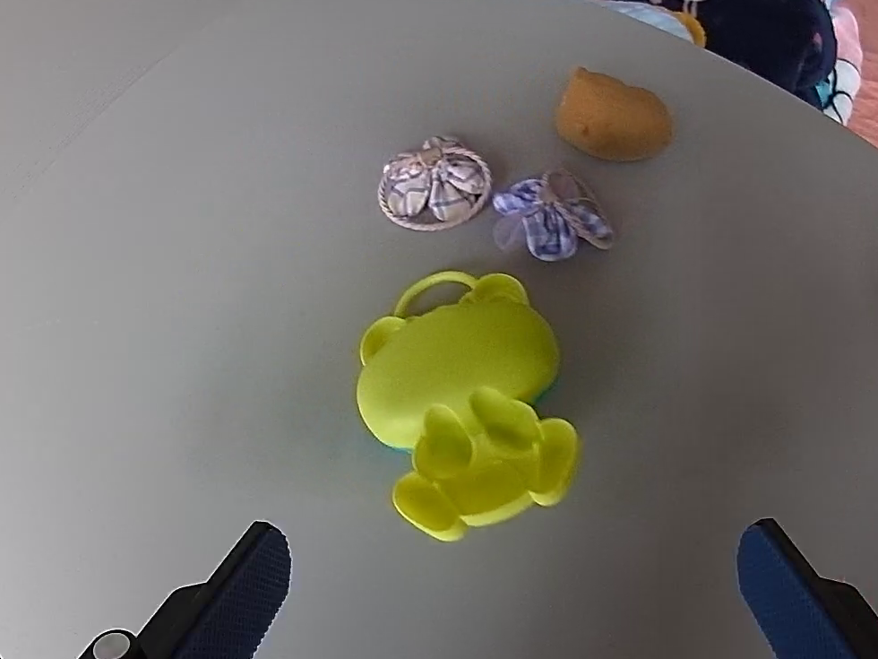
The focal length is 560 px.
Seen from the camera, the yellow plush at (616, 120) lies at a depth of 7.2in.
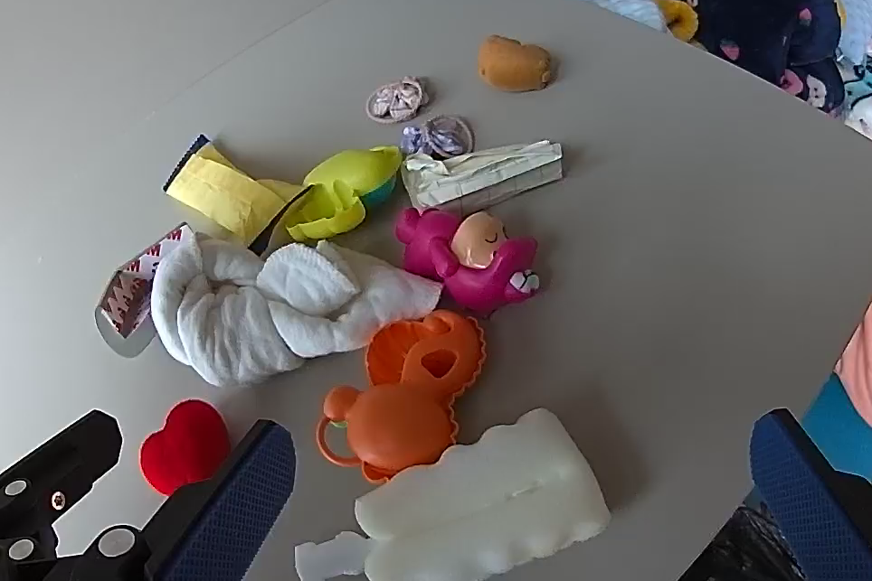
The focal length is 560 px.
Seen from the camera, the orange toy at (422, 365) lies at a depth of 8.3in.
